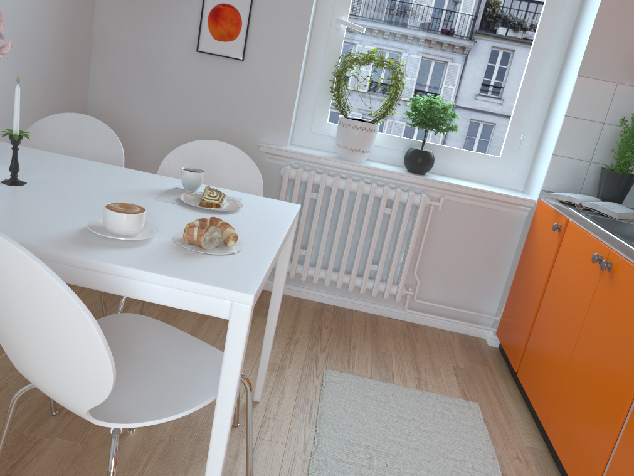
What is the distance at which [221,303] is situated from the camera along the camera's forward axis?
1.12m

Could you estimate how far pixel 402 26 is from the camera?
2.85 meters

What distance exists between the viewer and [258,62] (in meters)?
2.79

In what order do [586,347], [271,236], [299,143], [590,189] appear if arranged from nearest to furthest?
1. [271,236]
2. [586,347]
3. [590,189]
4. [299,143]

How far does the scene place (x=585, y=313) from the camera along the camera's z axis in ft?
6.72

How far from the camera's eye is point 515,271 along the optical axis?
2.89 metres

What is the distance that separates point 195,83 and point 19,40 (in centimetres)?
85

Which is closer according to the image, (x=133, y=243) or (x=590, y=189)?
(x=133, y=243)

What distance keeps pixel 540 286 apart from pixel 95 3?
256cm

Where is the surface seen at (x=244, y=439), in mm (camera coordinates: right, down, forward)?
(-243, 677, 1870)

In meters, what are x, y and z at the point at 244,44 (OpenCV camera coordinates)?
(-0.36, -0.97, 2.76)

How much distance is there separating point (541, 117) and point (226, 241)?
2214mm

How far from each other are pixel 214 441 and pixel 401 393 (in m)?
1.29

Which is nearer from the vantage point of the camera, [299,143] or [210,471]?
[210,471]

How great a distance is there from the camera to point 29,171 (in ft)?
5.36

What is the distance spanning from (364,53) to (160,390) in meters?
2.06

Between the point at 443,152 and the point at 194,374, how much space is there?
2.07 meters

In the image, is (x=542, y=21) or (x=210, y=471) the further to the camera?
(x=542, y=21)

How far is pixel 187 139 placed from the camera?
2.93 meters

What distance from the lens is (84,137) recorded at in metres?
2.24

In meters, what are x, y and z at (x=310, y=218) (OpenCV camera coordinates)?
(-0.04, -0.11, 2.99)

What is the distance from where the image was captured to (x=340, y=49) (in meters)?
2.89

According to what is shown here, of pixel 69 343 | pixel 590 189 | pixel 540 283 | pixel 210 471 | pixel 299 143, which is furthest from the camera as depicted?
pixel 299 143
